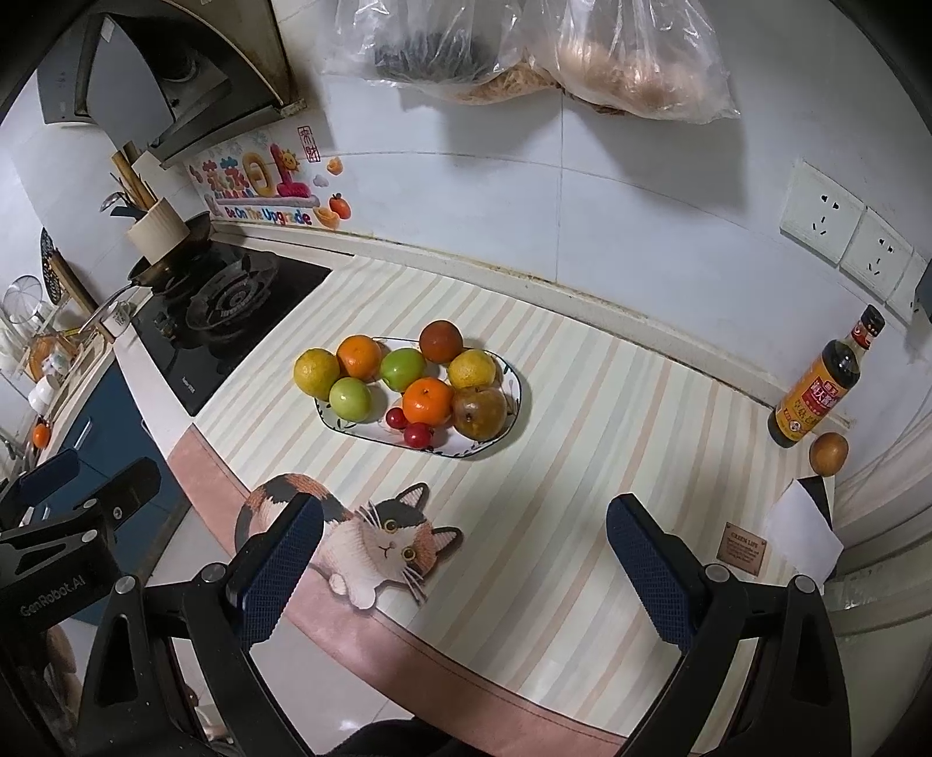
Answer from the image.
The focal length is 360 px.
In this picture, how far from the camera is the oval patterned plate at (466, 445) in inches? 16.5 inches
what depth is the brown pear at (479, 411) at
[inches] 14.8 inches
For the brown pear at (479, 411), is its width over 1 inch? Yes
What's the distance to the cat-shaped mat at (355, 538) from the camera position in inches? 15.0 inches
Quick one: depth of the yellowish orange at (316, 371) in inches? 16.7 inches
